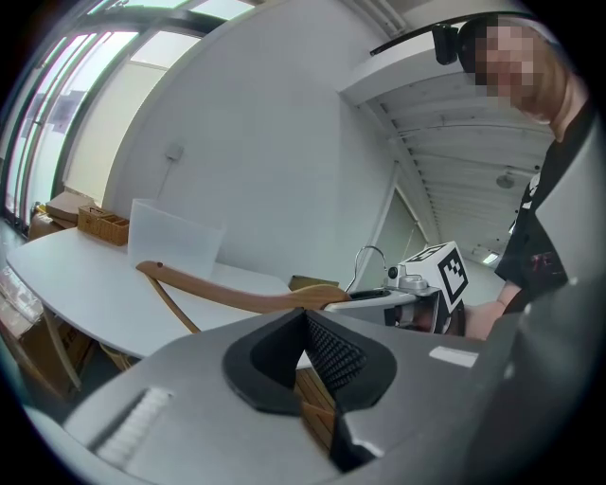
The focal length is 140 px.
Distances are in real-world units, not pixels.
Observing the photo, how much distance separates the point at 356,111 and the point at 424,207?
91.12 inches

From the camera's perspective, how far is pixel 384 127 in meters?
1.194

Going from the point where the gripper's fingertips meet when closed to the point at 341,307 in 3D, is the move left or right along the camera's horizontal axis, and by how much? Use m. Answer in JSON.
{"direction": "right", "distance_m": 0.030}

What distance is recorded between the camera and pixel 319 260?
4.381 feet

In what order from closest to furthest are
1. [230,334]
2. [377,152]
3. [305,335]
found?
[230,334], [305,335], [377,152]

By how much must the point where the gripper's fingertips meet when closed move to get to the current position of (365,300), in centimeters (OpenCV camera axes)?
(5.7, 1.1, 2.9)

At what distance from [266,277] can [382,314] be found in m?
0.811

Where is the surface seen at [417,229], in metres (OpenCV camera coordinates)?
(2.778, -0.266, 2.970)

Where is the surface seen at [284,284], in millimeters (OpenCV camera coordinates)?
(-120, 274, 858)

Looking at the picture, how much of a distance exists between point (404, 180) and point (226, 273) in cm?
259.7

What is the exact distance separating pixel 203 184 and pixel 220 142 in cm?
28.3

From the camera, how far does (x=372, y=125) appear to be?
1237mm

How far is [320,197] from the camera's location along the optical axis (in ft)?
3.833

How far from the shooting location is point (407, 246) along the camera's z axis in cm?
286.4

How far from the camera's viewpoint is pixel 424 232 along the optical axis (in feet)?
10.655

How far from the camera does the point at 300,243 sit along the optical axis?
118.3cm

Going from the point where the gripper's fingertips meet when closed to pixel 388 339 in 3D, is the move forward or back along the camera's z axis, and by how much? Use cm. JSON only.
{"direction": "back", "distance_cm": 5.5}

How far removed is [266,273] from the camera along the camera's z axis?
3.590 ft

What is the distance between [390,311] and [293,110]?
129.3 cm

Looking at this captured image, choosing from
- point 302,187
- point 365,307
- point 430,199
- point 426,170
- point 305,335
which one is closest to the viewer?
point 305,335

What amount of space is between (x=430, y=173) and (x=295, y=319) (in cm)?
279.6

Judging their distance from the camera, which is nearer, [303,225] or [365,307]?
[365,307]

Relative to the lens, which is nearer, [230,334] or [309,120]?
[230,334]

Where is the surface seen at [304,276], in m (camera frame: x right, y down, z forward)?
(0.005, 0.327, 1.286)

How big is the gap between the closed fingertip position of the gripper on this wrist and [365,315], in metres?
0.059

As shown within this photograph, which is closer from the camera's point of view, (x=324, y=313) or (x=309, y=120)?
(x=324, y=313)

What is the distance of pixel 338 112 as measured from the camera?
40.26 inches
